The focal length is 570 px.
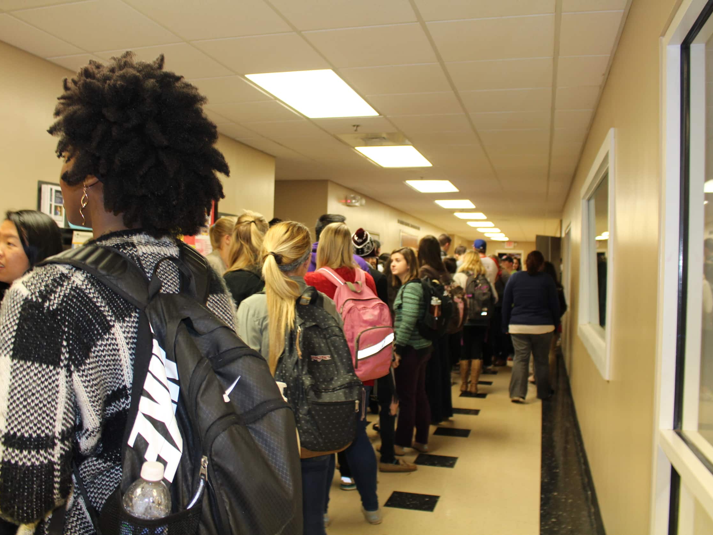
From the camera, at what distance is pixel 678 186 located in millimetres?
1531

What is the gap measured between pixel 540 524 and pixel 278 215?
21.9 feet

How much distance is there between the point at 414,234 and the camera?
14.3 metres

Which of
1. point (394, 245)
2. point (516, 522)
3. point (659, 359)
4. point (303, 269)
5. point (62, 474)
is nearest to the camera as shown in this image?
point (62, 474)

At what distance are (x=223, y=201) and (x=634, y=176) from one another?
13.8 ft

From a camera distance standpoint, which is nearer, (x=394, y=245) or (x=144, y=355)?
(x=144, y=355)

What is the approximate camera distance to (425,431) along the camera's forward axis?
12.9ft

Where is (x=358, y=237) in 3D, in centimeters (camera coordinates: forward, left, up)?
(404, -1, 22)

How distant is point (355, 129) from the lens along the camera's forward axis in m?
5.26

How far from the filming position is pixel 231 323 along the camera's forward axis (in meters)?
1.12

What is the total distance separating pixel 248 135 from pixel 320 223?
2.49 metres

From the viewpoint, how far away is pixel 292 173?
7.89m

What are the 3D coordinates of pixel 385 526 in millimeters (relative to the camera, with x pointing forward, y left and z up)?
(2802, -144, -1281)

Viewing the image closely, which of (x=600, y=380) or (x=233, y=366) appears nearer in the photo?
(x=233, y=366)

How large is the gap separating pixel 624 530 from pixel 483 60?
2567 millimetres

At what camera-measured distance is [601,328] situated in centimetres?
404

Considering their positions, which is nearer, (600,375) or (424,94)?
(600,375)

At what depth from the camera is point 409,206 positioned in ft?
39.0

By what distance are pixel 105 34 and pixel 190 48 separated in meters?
0.46

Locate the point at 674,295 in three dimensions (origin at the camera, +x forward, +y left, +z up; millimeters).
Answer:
(1508, -843, -73)

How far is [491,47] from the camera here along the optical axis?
3.17m

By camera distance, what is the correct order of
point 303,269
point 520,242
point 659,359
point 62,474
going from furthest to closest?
point 520,242
point 303,269
point 659,359
point 62,474

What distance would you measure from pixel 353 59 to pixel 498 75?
37.9 inches
